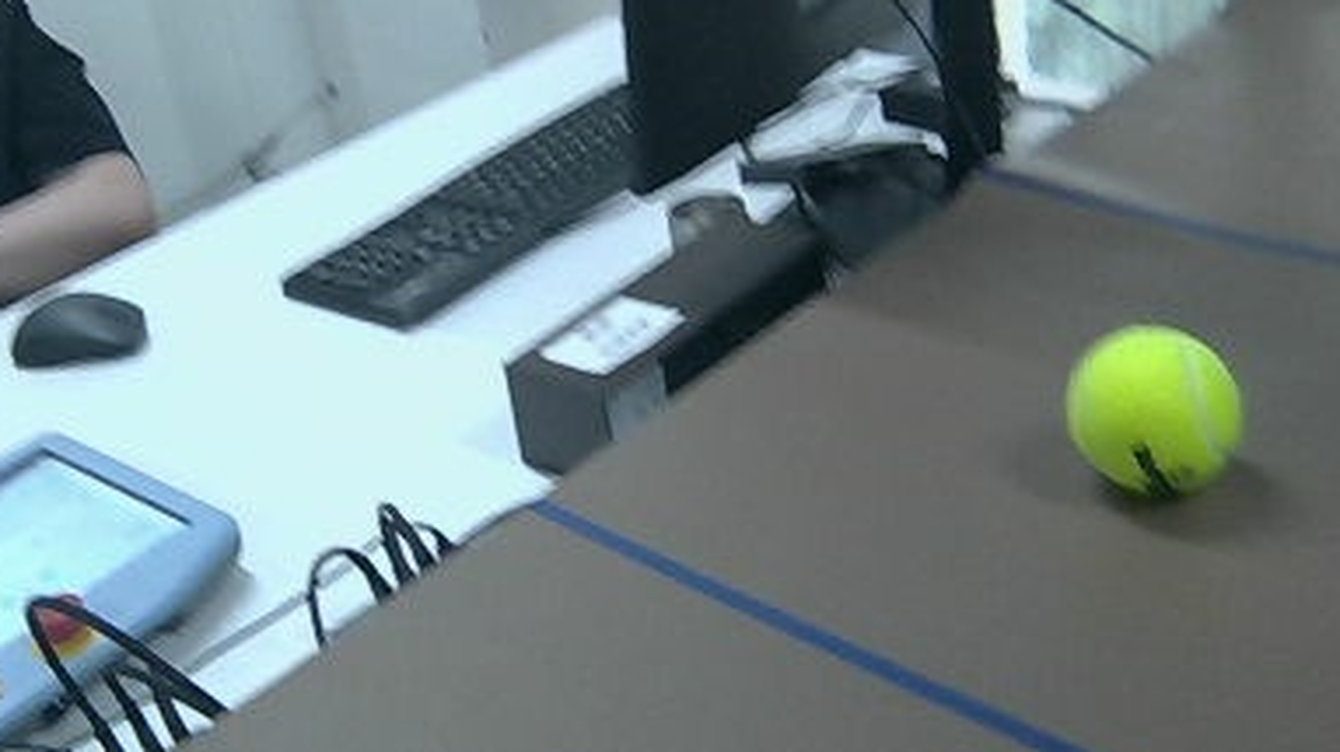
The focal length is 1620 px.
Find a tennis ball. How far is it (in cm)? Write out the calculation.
Position in the image: (1152, 400)
Endpoints: (1152, 327), (1152, 494)
Size in pixels = 494 - 327 = 167 px
Actual size: about 7.1 cm
Depth = focal length * actual size / size in pixels = 1620 * 7.1 / 167 = 68.9 cm
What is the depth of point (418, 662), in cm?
67.8
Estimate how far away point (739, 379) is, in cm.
83.5
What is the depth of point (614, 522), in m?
0.74
